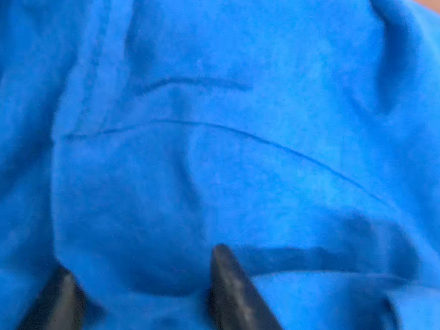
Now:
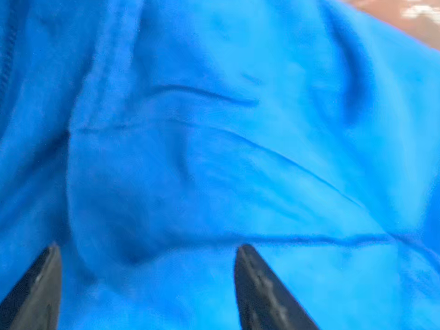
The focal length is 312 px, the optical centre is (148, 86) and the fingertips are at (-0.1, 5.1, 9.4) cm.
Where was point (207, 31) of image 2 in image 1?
[215, 14]
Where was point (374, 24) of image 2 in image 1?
[420, 7]
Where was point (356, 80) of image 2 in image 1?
[394, 58]
